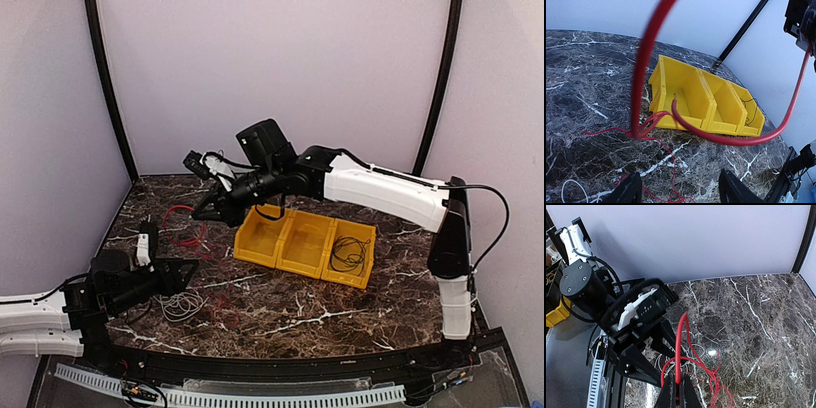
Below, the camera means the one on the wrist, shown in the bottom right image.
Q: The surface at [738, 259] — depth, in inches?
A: It's roughly 20.3 in from the lens.
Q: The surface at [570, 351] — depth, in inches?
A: It's roughly 16.7 in from the lens.
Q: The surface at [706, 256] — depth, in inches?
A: It's roughly 20.2 in from the lens.
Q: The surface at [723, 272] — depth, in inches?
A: It's roughly 22.3 in from the lens.
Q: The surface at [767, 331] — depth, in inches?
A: It's roughly 14.5 in from the lens.
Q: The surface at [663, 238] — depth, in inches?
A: It's roughly 18.3 in from the lens.
